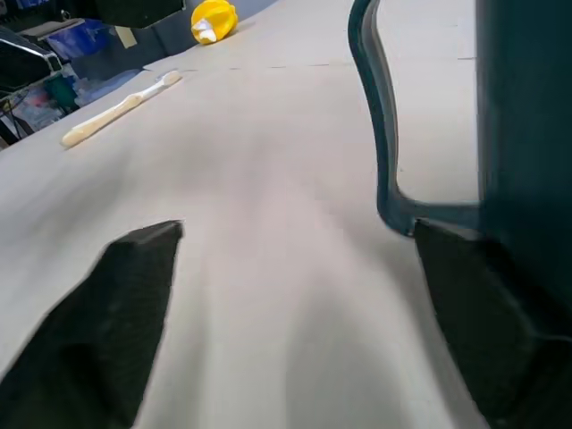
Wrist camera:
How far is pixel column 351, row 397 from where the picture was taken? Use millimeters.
96 millimeters

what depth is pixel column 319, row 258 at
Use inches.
5.5 inches

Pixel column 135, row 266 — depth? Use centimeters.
6.9 centimeters

